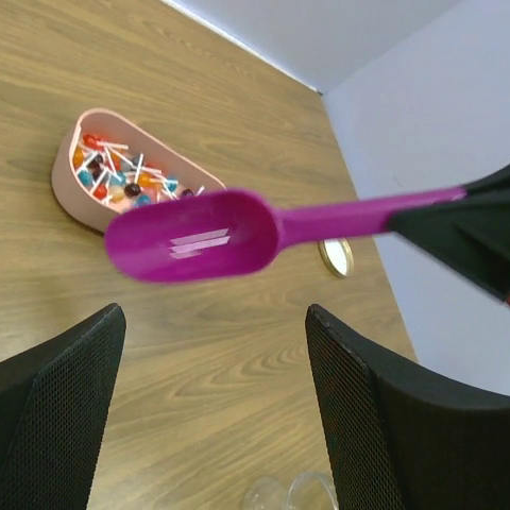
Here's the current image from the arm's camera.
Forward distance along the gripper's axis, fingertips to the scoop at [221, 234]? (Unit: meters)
0.113 m
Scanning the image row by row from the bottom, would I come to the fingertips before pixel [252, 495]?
No
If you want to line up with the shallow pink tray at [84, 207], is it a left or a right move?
Left
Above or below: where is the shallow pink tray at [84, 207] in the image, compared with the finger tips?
Above
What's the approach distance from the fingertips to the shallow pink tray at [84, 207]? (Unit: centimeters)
16.5 cm
